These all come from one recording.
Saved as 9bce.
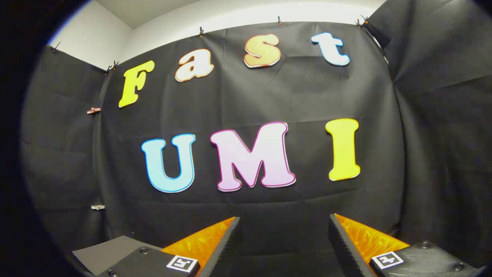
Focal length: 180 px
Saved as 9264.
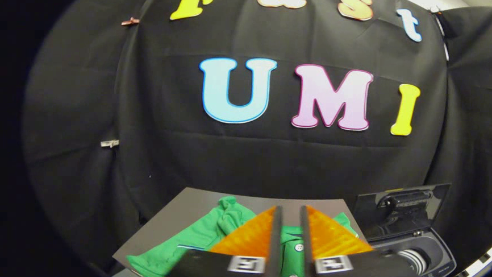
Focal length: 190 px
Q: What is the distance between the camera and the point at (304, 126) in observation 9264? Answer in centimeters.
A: 76.0 cm
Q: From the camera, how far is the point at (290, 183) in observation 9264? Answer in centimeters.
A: 82.4 cm
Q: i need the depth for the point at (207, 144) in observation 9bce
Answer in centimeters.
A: 83.0 cm
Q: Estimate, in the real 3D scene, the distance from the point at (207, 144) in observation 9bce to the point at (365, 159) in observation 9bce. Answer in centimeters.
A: 72.9 cm
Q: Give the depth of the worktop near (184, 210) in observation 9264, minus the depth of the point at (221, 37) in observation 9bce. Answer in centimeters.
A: -57.5 cm
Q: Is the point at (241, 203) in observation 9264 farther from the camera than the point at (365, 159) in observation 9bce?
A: no
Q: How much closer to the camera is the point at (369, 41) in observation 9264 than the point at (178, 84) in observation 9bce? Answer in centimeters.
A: 29.3 cm
